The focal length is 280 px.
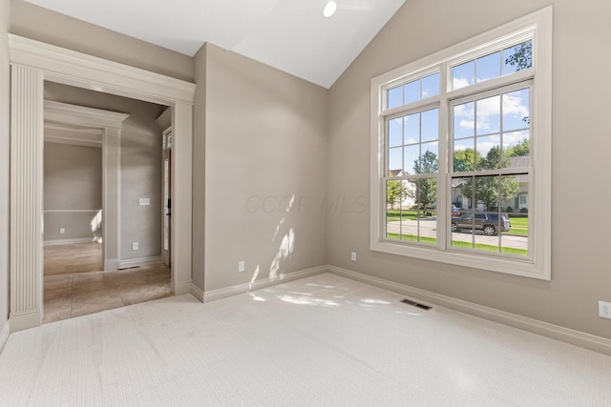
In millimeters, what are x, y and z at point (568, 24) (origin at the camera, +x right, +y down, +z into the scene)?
(2163, -1476, 2332)

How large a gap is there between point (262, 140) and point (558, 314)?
347 cm

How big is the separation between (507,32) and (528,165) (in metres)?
1.26

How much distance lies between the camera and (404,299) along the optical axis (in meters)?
3.29

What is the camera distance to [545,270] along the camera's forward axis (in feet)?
7.98

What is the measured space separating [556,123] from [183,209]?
382 centimetres

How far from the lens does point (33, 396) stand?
1.66 meters

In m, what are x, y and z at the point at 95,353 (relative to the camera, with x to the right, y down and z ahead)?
(-1.57, 1.13, 2.13)

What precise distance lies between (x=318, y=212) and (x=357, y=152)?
108 cm

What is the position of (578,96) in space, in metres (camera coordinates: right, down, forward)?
(2.21, -0.87, 2.29)

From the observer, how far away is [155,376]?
6.10 feet

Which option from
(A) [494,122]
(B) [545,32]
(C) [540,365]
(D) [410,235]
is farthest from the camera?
(D) [410,235]

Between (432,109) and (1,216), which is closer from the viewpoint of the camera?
(1,216)

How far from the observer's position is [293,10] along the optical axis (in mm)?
3176

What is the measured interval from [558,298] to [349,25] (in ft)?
11.9

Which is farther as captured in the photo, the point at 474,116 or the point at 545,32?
the point at 474,116

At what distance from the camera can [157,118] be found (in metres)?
5.00

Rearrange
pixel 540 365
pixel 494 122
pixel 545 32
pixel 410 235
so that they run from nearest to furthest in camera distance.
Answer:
pixel 540 365, pixel 545 32, pixel 494 122, pixel 410 235

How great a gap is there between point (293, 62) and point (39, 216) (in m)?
3.28

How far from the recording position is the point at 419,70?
3320 millimetres

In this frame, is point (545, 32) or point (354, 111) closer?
point (545, 32)

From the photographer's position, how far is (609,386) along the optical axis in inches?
70.4

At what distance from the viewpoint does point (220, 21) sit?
9.68 ft
